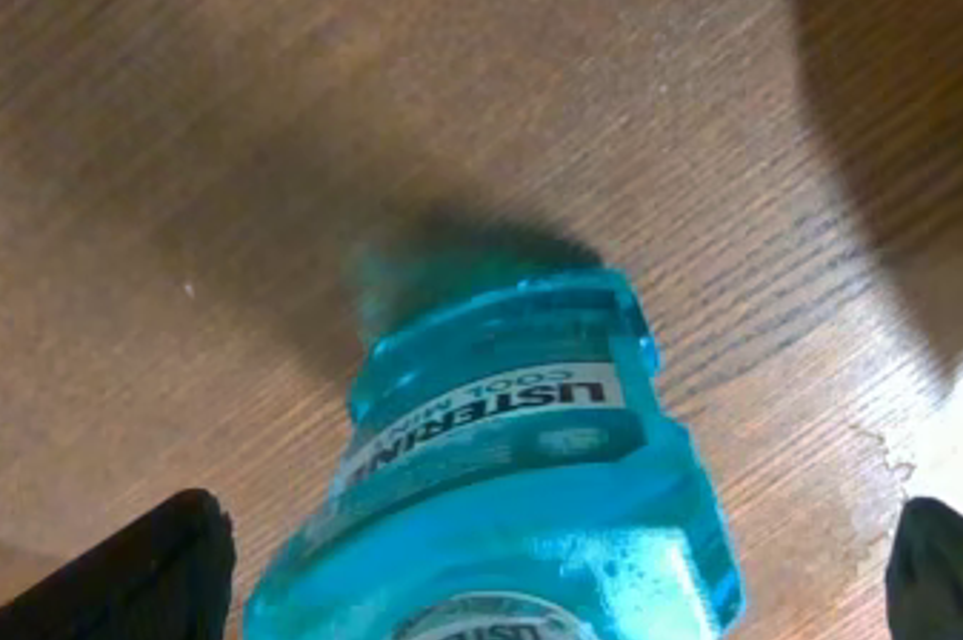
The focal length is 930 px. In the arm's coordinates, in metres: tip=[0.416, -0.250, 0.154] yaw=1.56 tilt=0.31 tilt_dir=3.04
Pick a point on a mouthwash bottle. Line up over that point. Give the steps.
Mouthwash bottle: at (501, 581)
Where the gripper would land: (547, 419)
Error right in the picture ≈ -0.007 m
Error up in the picture ≈ -0.016 m
Picture right, in the arm's axes = (cos(yaw), sin(yaw)) = (cos(1.56), sin(1.56)) = (0.011, 1.000)
Picture up, in the arm's axes = (-sin(yaw), cos(yaw)) = (-1.000, 0.011)
Move = error right * picture right + error up * picture up = -0.007 * (0.011, 1.000) + (-0.016) * (-1.000, 0.011) = (0.016, -0.007) m
Target = tip + move = (0.416, -0.250) + (0.016, -0.007) = (0.432, -0.257) m
Length of the move = sqrt(0.016^2 + (-0.007)^2) = 0.017 m
Already lined up (within 0.02 m)? 0.017 < 0.02, so yes
